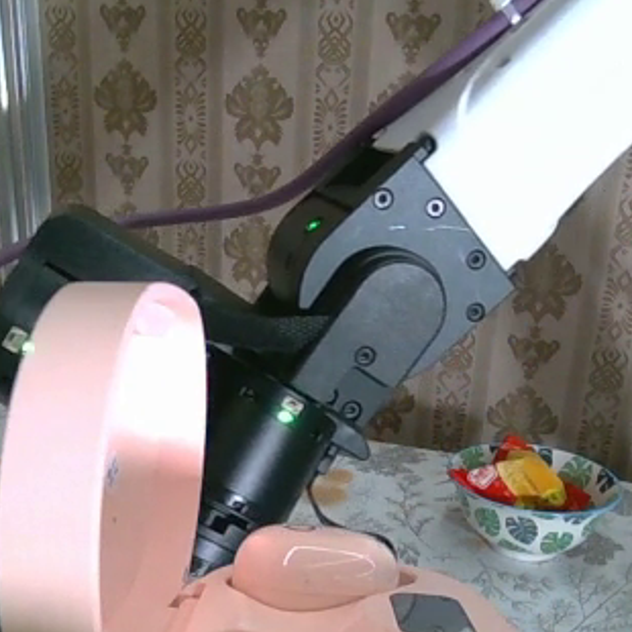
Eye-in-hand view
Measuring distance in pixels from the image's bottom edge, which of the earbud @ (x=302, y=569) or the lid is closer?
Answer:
The earbud
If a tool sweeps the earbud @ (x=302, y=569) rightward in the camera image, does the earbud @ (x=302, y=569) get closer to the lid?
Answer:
No
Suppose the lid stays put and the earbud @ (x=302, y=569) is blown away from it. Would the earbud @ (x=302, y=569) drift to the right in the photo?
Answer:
Yes
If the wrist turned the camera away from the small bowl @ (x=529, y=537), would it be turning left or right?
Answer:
Left
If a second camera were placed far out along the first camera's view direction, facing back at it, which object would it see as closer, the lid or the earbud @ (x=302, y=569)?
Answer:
The earbud
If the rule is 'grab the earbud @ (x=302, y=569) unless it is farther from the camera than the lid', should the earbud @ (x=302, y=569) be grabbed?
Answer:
No
